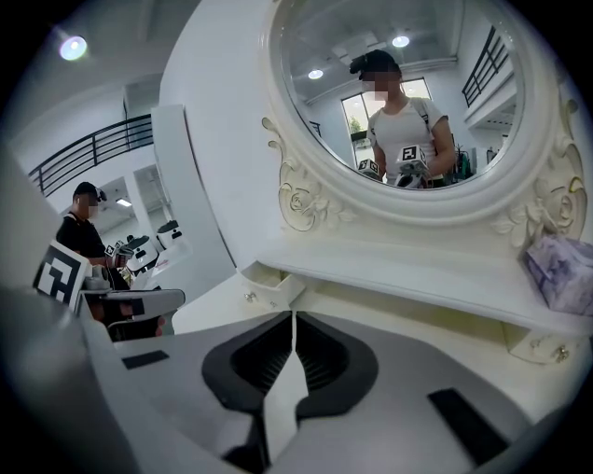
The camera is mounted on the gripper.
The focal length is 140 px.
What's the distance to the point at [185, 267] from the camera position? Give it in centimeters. Depth: 85.1 cm.
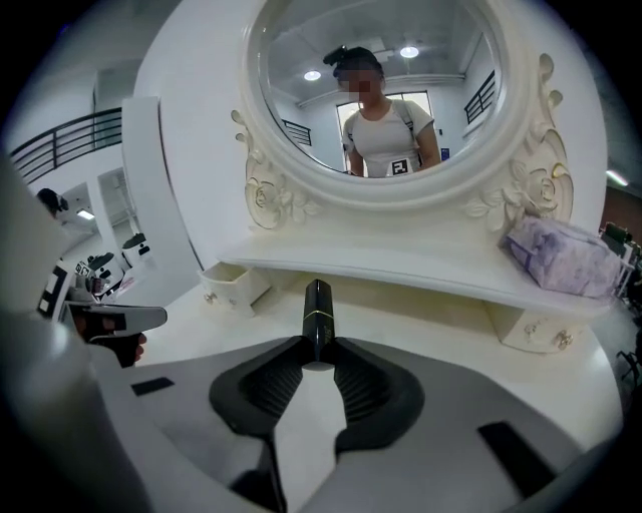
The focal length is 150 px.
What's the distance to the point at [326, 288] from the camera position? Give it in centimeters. Depth: 13.6 cm.
